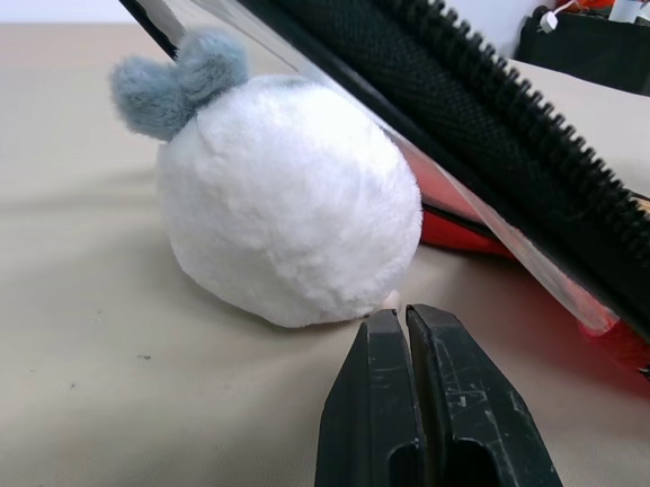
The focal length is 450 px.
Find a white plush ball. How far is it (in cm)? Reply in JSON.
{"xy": [283, 203], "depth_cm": 11.2}
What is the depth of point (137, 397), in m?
0.123
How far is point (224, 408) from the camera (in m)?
0.124
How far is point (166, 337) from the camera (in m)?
0.141
